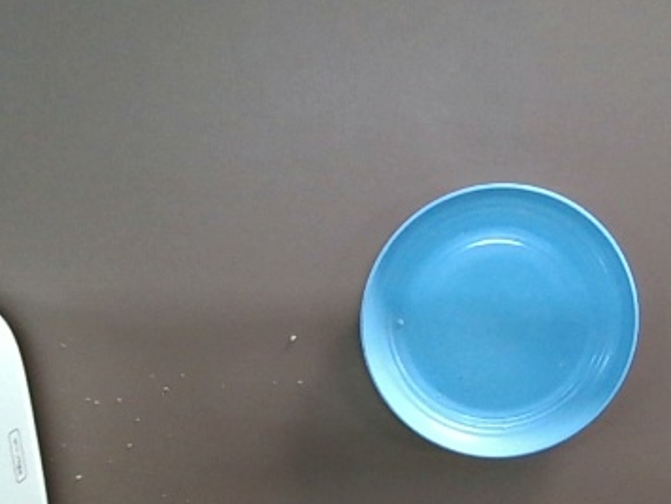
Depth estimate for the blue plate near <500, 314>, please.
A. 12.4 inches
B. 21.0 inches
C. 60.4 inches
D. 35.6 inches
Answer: B. 21.0 inches
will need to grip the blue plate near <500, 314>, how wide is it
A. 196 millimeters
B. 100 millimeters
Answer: A. 196 millimeters
